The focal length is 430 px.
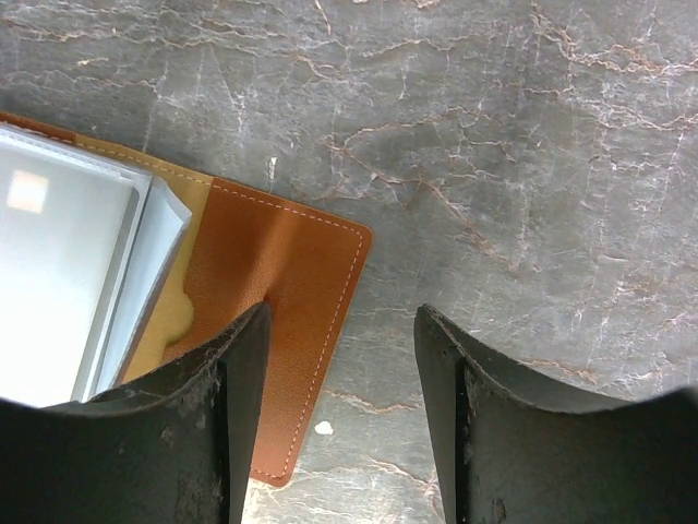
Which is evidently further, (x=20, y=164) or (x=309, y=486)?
(x=309, y=486)

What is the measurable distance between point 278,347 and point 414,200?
0.074 m

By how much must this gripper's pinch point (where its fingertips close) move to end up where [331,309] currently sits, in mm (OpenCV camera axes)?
(-4, -1, 10)

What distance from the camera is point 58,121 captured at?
0.447ft

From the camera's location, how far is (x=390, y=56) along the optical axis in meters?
0.141

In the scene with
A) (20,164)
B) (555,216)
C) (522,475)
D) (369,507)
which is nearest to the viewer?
(522,475)

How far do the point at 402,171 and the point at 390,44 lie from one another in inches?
1.64

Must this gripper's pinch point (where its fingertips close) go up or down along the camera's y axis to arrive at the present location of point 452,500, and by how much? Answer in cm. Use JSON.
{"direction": "down", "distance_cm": 3.9}

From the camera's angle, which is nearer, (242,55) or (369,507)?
(242,55)

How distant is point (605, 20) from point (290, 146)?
0.379 feet

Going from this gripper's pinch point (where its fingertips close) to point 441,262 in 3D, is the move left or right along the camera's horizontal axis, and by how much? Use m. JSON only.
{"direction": "right", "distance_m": 0.037}

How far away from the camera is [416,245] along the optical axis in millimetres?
157

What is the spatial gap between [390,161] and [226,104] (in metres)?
0.058

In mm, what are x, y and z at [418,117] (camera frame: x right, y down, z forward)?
(24, -50, 146)

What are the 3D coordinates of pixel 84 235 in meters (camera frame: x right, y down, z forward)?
(-0.084, -0.009, 0.136)

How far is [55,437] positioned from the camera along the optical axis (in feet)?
0.143

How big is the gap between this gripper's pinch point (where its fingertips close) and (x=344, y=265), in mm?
18

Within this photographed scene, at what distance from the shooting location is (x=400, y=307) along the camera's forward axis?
163 millimetres

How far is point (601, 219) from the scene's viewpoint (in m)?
0.162

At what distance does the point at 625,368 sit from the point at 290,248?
14.9cm

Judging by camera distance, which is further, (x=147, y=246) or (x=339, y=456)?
(x=339, y=456)

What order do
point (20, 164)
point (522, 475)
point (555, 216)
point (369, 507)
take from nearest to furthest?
point (522, 475)
point (20, 164)
point (555, 216)
point (369, 507)

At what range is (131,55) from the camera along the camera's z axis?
13.3 cm

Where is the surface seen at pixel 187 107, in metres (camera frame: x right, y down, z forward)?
(-0.052, -0.051, 0.139)

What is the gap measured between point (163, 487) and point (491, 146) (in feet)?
0.458

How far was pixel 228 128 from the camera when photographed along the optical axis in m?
0.141

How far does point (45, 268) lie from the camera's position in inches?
5.42
